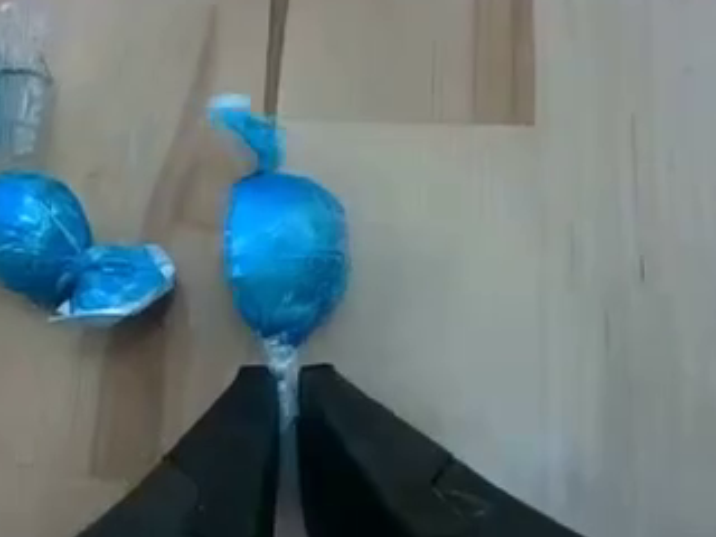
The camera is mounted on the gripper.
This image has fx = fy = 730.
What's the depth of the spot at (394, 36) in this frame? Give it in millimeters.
Roughly 128 mm.
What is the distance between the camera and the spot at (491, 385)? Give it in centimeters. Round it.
The spot at (491, 385) sits about 11 cm away.
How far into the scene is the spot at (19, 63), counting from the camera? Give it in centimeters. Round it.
I'd say 13 cm.
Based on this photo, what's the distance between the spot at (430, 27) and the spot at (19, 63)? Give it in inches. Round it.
About 3 in, straight-line.
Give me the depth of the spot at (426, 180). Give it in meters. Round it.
0.12 m from the camera.
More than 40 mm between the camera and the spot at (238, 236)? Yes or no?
yes
